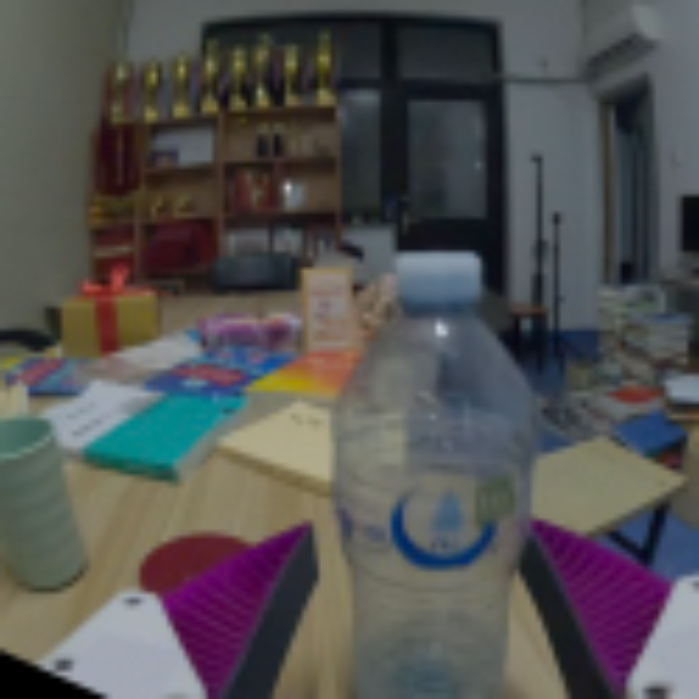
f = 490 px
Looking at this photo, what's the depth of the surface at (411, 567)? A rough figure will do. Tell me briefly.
Close to 130 millimeters.

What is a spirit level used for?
A spirit level is used to check whether a surface is perfectly horizontal or vertical.

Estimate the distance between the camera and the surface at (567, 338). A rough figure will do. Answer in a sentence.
That's 3629 millimeters.

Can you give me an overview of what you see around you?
I'm at a wood-topped table scattered with books, papers, a cup and a gift box, with a clear bottle right in front of me. Behind it, a shelf unit is topped with a row of gold trophies beside a dark-framed door. On the right, stacks of books and papers are piled up near another doorway.

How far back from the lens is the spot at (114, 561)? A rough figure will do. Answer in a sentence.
Its depth is about 298 millimeters.

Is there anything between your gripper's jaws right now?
Yes, a clear plastic bottle is between the jaws.

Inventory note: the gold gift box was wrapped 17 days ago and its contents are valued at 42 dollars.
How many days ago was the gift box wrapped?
17 days ago.

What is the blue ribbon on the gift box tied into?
The ribbon on the gift box is red, not blue, and it's tied into a bow.

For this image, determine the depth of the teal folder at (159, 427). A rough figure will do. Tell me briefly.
506 millimeters or so.

